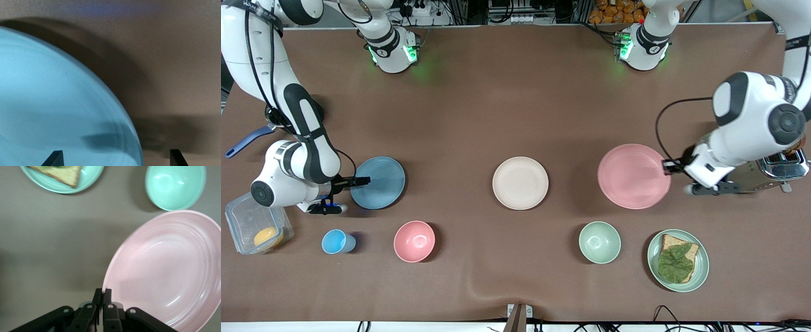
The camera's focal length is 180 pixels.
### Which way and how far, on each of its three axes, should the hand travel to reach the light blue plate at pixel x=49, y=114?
left: 5.5 cm / up: 3.9 cm / back: 1.2 cm

